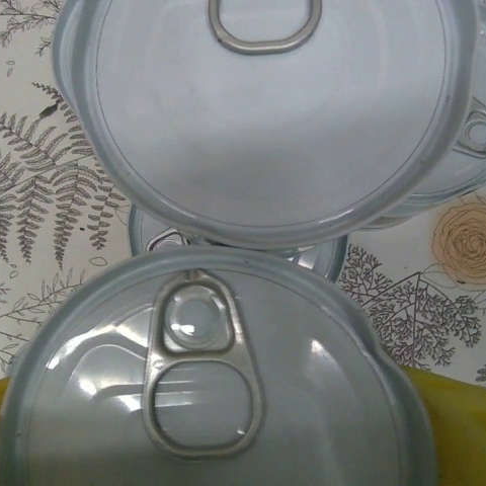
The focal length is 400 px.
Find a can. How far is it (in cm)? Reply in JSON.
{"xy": [199, 365], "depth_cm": 6.9}
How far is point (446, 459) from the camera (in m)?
0.068
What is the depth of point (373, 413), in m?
0.066
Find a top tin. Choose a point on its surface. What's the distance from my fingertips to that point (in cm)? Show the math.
Where the fingertips would meet: at (212, 387), depth ≈ 9.4 cm
Top tin: at (258, 137), depth ≈ 7.2 cm
Ahead = object depth − fingertip depth = 7.2 − 9.4 = -2.2 cm
Right of the fingertips ≈ 0.8 cm
Down from the fingertips ≈ -5.4 cm
Total distance = √(ahead² + right² + down²) = √((-2.2)² + 0.8² + (-5.4)²) = 5.9 cm
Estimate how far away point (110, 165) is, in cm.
7.7
